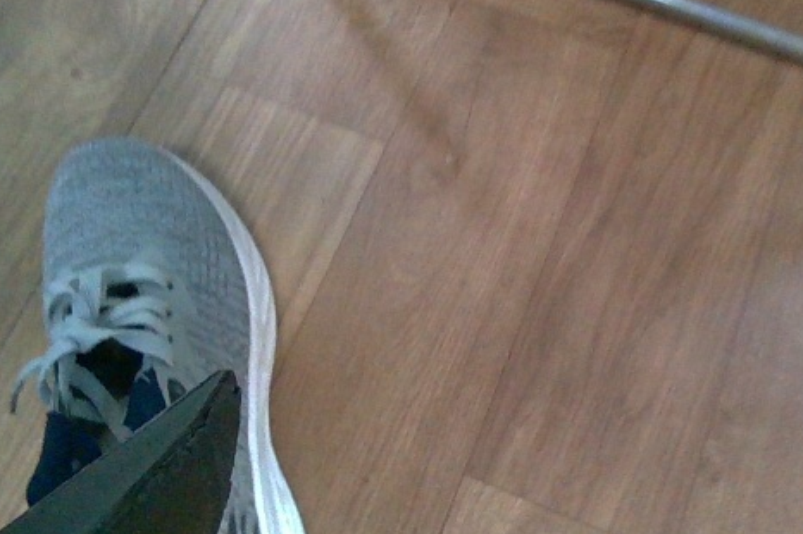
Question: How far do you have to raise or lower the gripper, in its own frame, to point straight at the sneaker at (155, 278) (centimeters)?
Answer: Shift 9.9 cm down.

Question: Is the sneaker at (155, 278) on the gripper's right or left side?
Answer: The answer is left.

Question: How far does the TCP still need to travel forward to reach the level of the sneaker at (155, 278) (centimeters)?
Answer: The sneaker at (155, 278) is 18.3 cm ahead.

